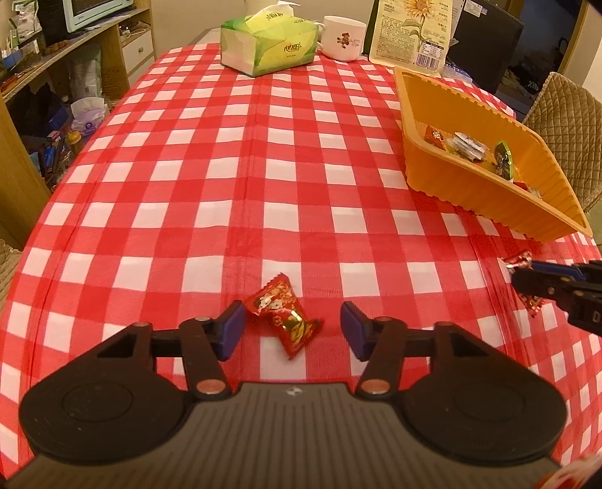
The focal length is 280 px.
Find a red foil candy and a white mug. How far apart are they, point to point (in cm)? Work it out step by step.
Red foil candy: pixel (285, 320), depth ≈ 15.8 cm
White mug: pixel (342, 38), depth ≈ 41.6 cm
Difference across the image ≈ 42.5 cm
Depth difference = 41.6 - 15.8 = 25.8 cm
Straight-line distance = sqrt(difference across the image^2 + depth difference^2) = sqrt(42.5^2 + 25.8^2) = 49.7 cm
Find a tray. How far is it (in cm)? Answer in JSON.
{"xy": [470, 196], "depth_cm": 23.1}
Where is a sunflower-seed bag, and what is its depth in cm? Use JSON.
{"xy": [414, 29], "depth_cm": 43.7}
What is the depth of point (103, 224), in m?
0.20
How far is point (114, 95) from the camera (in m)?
0.84
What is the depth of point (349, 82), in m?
0.40
